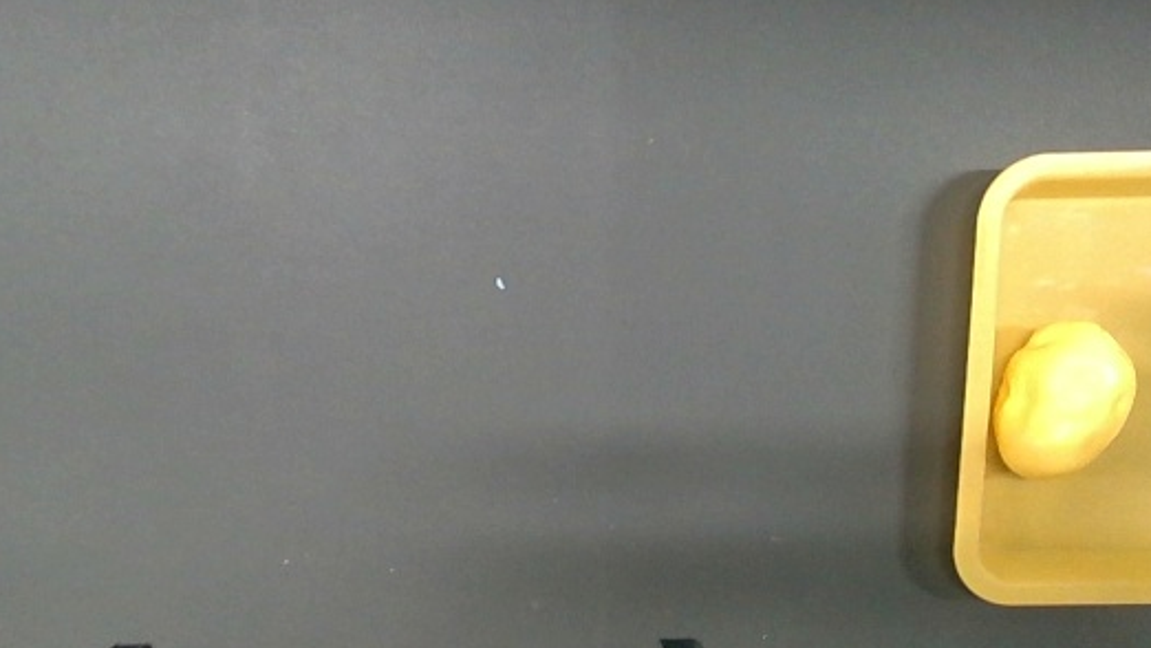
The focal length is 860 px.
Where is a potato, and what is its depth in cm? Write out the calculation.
Location: (1063, 400)
Opposite edges: (1002, 458), (1119, 341)
Size in pixels = √((1119 - 1002)² + (458 - 341)²) = 165 px
Actual size ≈ 8.7 cm
Depth = focal length × actual size / size in pixels = 860 × 8.7 / 165 = 45.3 cm
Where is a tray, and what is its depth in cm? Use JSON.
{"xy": [1074, 569], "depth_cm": 51.9}
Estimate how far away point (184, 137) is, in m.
0.504
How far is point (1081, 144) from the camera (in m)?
0.494
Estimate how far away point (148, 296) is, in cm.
51.9
